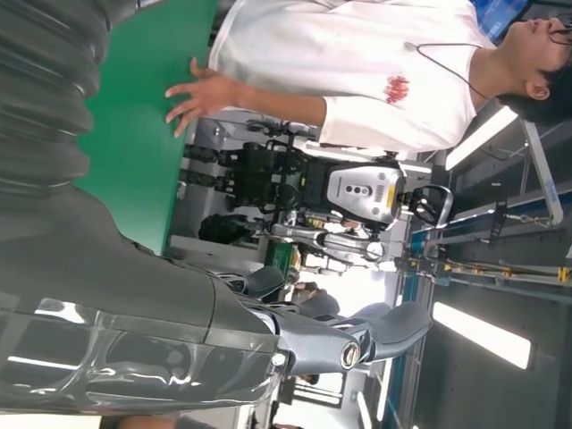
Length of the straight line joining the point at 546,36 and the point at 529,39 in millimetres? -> 34 mm or so.
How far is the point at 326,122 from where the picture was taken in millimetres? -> The depth is 972 mm.
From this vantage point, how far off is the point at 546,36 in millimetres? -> That's 873 mm.
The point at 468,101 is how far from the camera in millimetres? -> 1030 mm.
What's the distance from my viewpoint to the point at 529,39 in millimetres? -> Roughly 896 mm from the viewpoint.
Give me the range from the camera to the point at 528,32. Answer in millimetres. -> 894 mm, roughly.
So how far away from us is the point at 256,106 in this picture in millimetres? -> Depth: 954 mm.
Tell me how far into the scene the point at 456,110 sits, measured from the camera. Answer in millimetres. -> That's 1022 mm.
